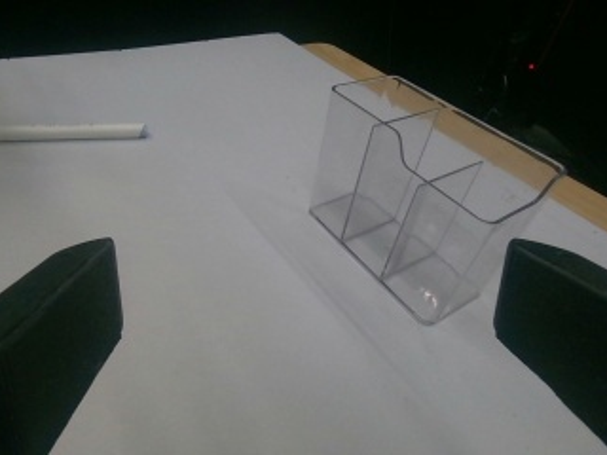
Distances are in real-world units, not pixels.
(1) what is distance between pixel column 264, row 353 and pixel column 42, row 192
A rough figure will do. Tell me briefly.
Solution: 21 cm or so.
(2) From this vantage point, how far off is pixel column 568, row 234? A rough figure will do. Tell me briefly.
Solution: Somewhere near 36 cm.
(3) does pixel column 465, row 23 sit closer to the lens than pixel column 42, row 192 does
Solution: No
